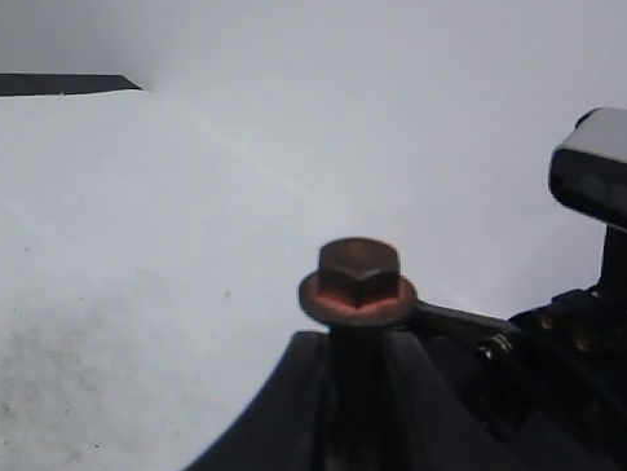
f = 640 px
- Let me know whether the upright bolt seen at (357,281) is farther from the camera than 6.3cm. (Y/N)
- Y
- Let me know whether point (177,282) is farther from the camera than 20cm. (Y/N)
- Y
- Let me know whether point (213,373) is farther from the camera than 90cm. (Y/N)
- N
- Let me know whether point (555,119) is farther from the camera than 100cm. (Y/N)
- N
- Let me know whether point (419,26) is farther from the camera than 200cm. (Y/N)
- N
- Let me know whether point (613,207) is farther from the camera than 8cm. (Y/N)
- Y
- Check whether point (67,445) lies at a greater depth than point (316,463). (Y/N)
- Y
